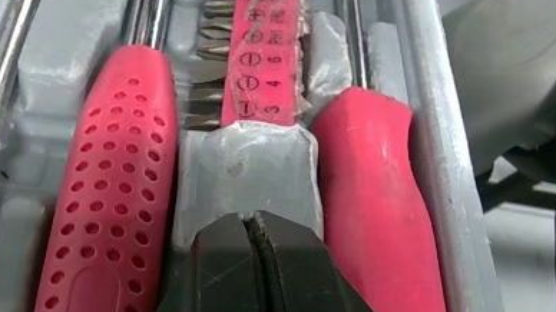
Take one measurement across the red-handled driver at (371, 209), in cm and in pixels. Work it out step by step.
Physical size: about 1.9 cm
Endpoints: (326, 218), (421, 200)
Size in pixels = sqrt((421 - 326)^2 + (218 - 200)^2) = 97 px
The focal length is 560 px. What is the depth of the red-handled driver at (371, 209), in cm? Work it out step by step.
Depth = focal length * physical size / size in pixels = 560 * 1.9 / 97 = 11.0 cm
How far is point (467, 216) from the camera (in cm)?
11.1
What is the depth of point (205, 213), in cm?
11.0
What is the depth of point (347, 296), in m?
0.069
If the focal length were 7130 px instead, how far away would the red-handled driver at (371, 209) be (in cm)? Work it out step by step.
Depth = focal length * physical size / size in pixels = 7130 * 1.9 / 97 = 139.7 cm
